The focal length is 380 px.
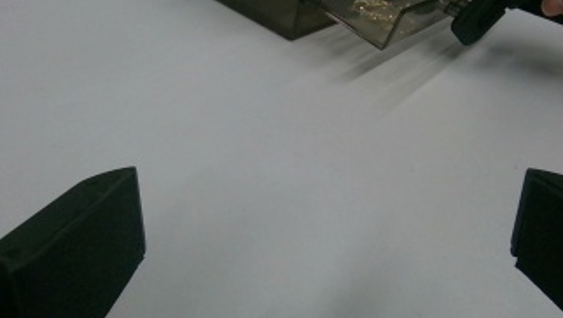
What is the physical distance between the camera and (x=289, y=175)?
0.208 metres

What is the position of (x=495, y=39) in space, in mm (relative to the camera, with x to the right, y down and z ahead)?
(234, -131, 404)

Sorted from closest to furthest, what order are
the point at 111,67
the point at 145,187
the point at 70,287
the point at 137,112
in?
the point at 70,287, the point at 145,187, the point at 137,112, the point at 111,67

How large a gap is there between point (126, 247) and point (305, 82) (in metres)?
0.214

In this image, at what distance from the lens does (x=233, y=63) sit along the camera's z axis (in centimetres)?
27.8

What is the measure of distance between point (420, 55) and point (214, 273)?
28.1 cm

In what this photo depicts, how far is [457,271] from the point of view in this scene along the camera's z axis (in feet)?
0.593

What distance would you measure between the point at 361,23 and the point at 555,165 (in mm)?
168

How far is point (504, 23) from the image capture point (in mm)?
445

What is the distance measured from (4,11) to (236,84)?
0.180 m

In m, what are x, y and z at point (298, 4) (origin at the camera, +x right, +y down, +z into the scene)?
(0.013, -0.120, 0.294)

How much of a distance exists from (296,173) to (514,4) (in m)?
0.241

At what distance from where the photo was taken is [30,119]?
0.206 meters

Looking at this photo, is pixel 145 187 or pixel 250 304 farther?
pixel 145 187

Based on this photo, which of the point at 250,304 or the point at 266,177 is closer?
the point at 250,304

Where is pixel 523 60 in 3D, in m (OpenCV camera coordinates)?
(0.248, -0.101, 0.376)

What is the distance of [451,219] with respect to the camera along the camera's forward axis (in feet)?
0.672

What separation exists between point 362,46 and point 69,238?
0.312 metres

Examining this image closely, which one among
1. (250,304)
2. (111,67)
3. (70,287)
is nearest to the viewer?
(70,287)

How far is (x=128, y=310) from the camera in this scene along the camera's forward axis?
144 mm

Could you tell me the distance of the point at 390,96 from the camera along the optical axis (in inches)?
11.14

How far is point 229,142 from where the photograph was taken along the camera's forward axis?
0.716 feet
